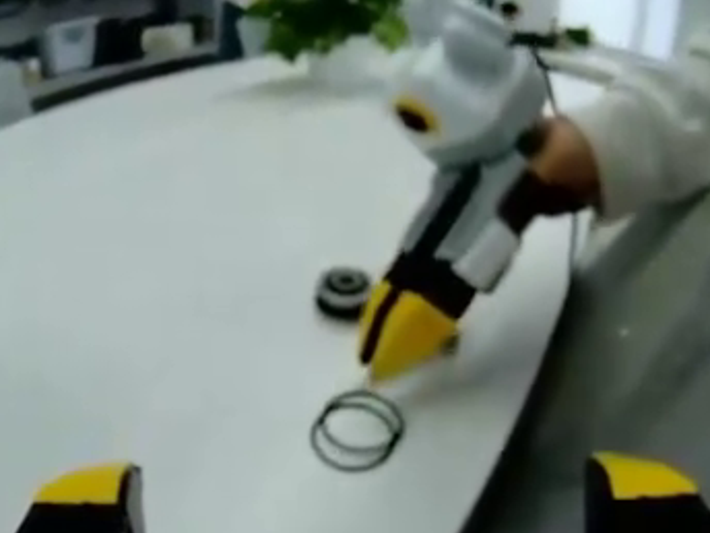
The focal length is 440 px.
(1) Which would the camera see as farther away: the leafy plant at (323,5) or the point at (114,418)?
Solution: leafy plant at (323,5)
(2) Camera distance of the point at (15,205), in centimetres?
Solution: 43.4
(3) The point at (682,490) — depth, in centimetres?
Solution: 7.1
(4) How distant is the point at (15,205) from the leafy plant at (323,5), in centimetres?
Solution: 68.0
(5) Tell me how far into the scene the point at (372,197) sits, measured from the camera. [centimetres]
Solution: 46.3
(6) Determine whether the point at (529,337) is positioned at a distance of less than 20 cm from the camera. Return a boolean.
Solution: false
